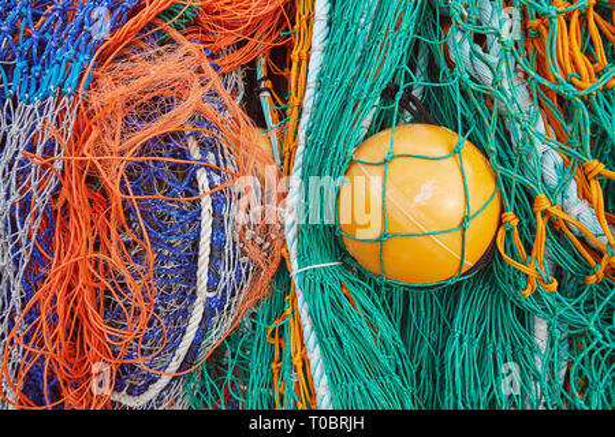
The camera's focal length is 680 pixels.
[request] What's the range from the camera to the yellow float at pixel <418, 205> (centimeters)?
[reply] Roughly 82.0 centimeters.
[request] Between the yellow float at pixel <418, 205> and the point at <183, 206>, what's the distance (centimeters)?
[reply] Roughly 32.6 centimeters.
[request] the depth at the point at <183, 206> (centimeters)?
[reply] Roughly 93.4 centimeters.
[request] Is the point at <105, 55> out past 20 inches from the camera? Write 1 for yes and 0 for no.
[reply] 1
